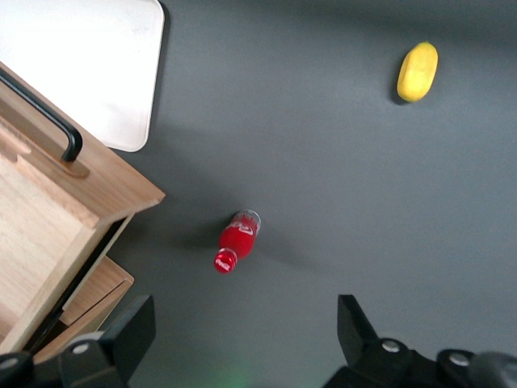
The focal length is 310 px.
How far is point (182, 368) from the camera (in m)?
0.684
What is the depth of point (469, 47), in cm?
50.0
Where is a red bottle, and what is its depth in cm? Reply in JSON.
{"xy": [237, 238], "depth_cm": 46.4}
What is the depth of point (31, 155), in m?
0.287
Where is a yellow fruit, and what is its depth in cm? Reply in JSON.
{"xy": [421, 61], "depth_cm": 46.8}
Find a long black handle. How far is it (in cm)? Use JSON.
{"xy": [74, 147], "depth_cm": 31.1}
